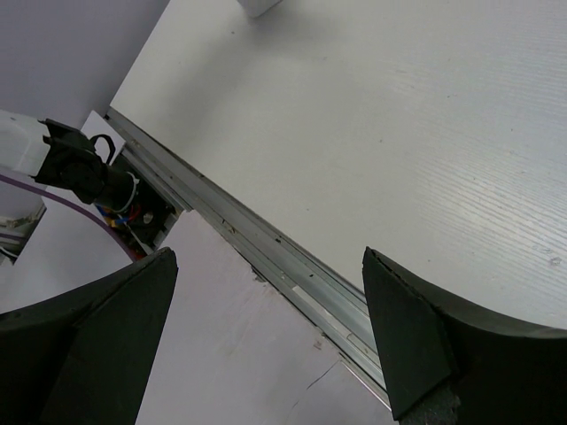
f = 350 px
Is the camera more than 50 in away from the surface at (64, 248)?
No.
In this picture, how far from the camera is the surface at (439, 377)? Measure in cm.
7.7 cm.
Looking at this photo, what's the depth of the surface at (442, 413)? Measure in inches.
3.0 in.
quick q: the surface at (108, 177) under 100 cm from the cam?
Yes.
